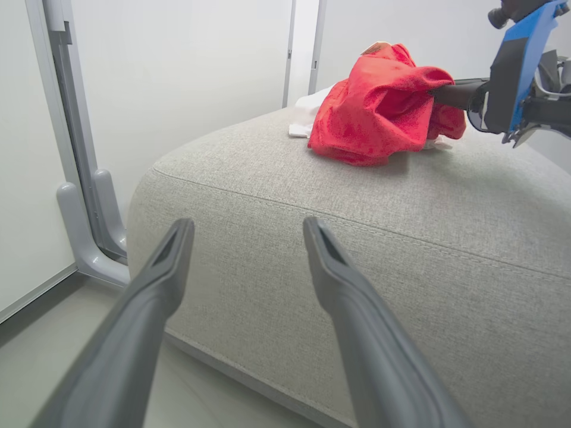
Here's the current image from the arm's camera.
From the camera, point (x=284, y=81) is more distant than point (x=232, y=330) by 41.1 in.
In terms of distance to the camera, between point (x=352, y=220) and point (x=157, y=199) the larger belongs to point (x=157, y=199).
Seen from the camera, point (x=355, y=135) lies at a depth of 11.1 in.
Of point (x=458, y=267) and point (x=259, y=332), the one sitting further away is point (x=259, y=332).
